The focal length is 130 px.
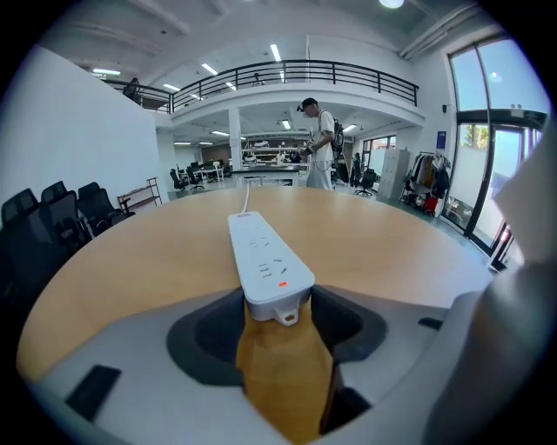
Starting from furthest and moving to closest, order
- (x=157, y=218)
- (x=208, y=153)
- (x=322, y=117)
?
1. (x=208, y=153)
2. (x=322, y=117)
3. (x=157, y=218)

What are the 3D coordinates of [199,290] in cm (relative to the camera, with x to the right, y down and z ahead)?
(-9.0, 7.9, 13.1)

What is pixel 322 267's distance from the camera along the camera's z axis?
0.557ft

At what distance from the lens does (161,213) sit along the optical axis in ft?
1.142

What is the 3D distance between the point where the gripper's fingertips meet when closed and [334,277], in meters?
0.079

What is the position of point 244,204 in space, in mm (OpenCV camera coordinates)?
(-101, -55, 394)

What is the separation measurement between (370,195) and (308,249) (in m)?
5.110

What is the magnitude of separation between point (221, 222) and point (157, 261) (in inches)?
6.13

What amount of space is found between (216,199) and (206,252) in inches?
12.11

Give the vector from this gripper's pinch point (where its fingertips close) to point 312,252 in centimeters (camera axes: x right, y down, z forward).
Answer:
(4.6, -0.7, 8.8)

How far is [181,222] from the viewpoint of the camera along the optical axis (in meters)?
0.286

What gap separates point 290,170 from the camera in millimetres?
1333

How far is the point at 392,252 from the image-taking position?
7.21 inches

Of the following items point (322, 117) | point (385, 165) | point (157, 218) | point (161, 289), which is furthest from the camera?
point (385, 165)

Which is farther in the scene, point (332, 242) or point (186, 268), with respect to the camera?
point (332, 242)

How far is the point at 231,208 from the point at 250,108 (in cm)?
386.1

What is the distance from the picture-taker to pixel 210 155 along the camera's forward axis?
5.374 meters

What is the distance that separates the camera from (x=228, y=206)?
38.2 cm

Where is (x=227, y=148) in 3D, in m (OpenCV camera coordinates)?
(-2.226, -3.357, 5.266)

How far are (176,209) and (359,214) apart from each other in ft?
1.844

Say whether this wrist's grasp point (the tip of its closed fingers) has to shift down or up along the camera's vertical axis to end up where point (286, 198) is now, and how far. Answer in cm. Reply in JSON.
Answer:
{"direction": "up", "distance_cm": 13.6}

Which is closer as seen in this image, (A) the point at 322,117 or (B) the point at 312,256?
(B) the point at 312,256

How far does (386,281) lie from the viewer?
135mm

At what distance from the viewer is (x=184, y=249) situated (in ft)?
0.641

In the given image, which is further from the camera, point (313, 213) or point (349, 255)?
point (313, 213)

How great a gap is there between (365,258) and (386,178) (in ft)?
17.457

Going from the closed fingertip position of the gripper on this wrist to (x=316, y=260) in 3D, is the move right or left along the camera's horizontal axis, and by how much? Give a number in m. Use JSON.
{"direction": "right", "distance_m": 0.049}
